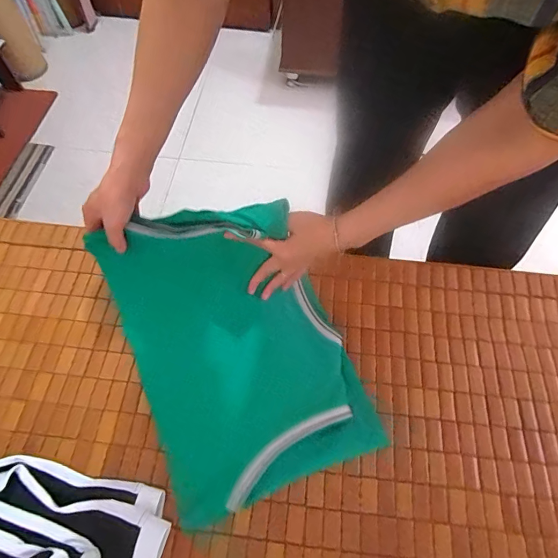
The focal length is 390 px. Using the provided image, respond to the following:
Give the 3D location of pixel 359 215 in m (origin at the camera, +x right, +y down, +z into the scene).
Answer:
(0.095, -0.074, 0.456)

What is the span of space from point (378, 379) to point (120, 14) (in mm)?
2137

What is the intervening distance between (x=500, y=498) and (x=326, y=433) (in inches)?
8.69

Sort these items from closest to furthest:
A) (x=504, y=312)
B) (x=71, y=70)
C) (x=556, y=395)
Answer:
(x=556, y=395) < (x=504, y=312) < (x=71, y=70)

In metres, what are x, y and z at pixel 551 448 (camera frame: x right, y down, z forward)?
(0.349, 0.218, 0.505)

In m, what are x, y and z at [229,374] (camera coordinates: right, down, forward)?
(-0.067, 0.128, 0.528)

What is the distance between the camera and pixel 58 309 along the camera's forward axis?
1.915 ft

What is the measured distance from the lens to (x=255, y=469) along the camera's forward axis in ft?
1.57

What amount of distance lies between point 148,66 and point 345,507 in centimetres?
55.4

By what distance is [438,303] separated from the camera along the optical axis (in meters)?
0.60

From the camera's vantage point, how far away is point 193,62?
43.5cm

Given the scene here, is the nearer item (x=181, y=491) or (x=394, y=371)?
(x=181, y=491)

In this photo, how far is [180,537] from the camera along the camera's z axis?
45.6 cm

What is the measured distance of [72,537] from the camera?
43.5cm

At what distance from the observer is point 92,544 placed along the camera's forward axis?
0.44 meters

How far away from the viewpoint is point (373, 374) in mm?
546

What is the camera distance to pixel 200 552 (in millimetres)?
450

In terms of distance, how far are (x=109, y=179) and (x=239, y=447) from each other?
14.26 inches

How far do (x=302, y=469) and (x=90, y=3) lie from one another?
6.760 feet

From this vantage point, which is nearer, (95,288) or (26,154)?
(95,288)

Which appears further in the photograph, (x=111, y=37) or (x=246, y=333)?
(x=111, y=37)

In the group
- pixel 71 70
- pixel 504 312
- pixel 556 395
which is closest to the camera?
pixel 556 395

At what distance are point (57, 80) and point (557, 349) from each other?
200.5 centimetres
